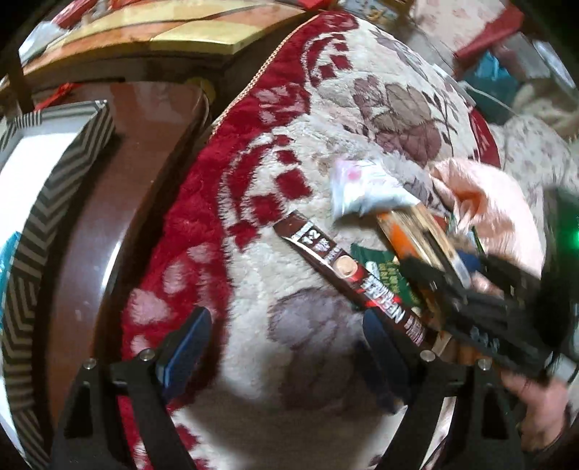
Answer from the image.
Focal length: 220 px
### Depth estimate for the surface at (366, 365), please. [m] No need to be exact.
0.14

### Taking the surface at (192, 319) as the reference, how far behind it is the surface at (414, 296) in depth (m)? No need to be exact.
0.06

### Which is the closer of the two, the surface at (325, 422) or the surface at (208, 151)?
surface at (325, 422)

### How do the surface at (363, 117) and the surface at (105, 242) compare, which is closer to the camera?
surface at (105, 242)

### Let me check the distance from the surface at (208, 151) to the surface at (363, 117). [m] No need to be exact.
0.22

